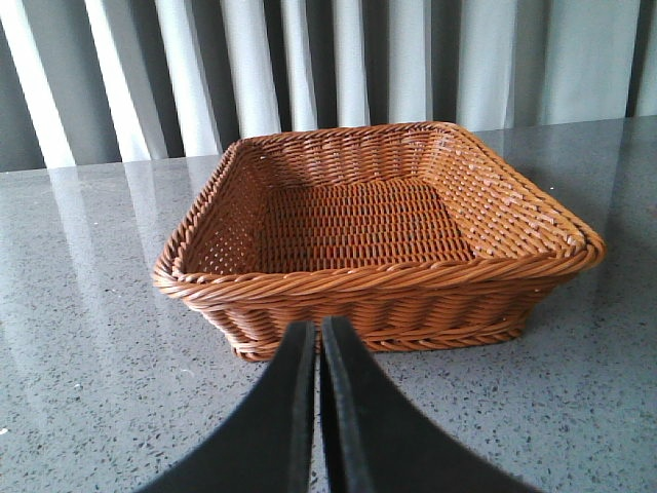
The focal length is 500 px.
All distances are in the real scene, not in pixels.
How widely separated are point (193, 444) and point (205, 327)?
102mm

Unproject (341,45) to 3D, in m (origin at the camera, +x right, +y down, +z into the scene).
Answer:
(0.017, -0.251, 0.712)

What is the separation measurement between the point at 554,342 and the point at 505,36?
0.55m

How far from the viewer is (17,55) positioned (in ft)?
2.26

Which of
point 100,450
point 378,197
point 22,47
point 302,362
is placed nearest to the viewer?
point 302,362

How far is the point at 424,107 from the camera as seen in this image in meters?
0.75

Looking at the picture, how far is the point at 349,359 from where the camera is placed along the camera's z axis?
89 mm

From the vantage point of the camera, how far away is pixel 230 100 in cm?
77.6

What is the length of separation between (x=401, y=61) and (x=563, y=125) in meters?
0.27

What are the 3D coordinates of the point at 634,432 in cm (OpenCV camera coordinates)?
(14.5, 9.9, 24.0)

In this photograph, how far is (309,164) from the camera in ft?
1.83

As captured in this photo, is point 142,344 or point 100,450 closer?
point 100,450

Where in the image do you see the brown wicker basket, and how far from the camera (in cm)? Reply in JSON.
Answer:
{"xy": [380, 278], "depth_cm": 25.6}

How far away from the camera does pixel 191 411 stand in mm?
274

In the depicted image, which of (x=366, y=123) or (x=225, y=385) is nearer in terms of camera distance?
(x=225, y=385)

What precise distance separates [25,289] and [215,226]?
18.0 centimetres

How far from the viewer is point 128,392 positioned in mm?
291

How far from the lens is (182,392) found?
28.8 cm
